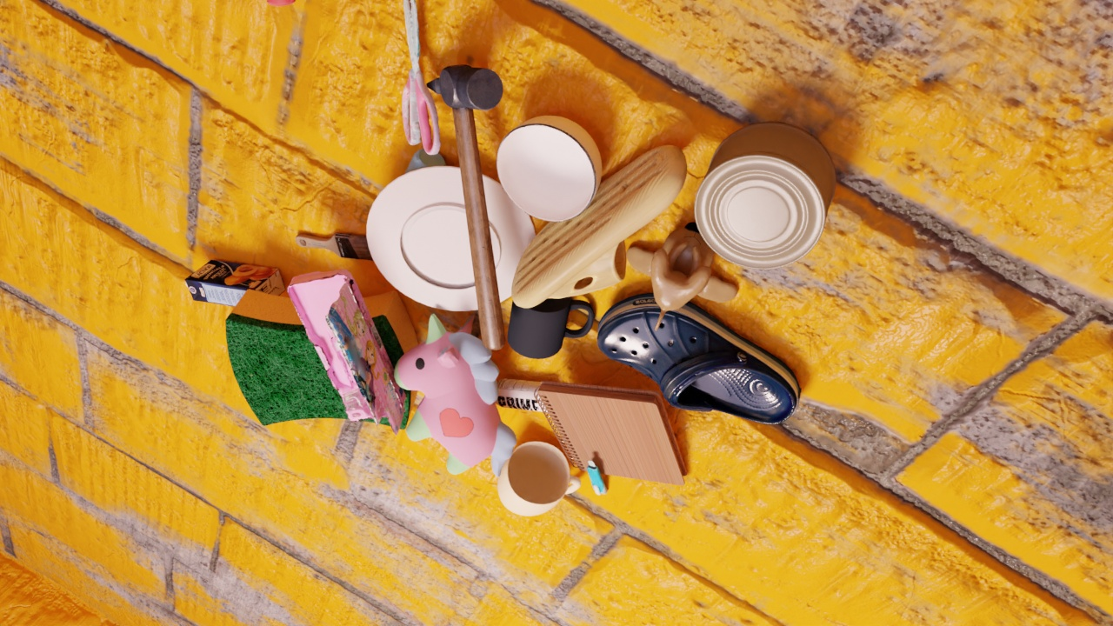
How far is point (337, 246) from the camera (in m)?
1.086
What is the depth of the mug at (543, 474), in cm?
117.1
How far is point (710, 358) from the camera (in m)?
0.886
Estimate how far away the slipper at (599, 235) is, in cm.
87.8
